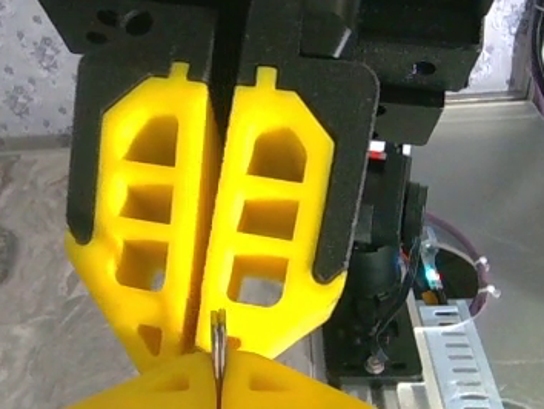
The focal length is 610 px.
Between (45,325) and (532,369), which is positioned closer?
(532,369)

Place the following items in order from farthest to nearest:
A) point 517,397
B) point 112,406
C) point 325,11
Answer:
point 517,397 → point 325,11 → point 112,406

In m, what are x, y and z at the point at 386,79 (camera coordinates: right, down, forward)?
(0.027, -0.030, 0.145)

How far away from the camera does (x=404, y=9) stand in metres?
0.134

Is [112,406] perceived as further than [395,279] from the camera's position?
No

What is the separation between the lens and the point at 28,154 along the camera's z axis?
73.3 centimetres

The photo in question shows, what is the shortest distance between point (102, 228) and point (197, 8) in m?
0.048

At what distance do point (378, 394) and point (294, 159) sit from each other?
380mm

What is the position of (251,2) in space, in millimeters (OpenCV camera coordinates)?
(-4, -38, 112)

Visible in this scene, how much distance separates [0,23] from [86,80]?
2.303 ft

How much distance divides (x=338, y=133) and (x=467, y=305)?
445mm

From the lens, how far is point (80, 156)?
0.373ft

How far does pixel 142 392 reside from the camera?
0.077 m

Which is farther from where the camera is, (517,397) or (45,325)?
(45,325)

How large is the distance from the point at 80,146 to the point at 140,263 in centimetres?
2.7

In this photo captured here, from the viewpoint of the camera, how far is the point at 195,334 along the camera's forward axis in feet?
0.378

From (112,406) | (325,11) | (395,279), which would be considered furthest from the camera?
(395,279)

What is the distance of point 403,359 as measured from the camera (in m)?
0.471

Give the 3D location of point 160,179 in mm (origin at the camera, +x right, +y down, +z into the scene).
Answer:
(-21, -5, 113)

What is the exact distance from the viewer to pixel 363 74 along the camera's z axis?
0.362 feet

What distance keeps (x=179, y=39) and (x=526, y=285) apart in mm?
486

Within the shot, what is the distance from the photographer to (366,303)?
504 mm

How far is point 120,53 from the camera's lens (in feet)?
0.375
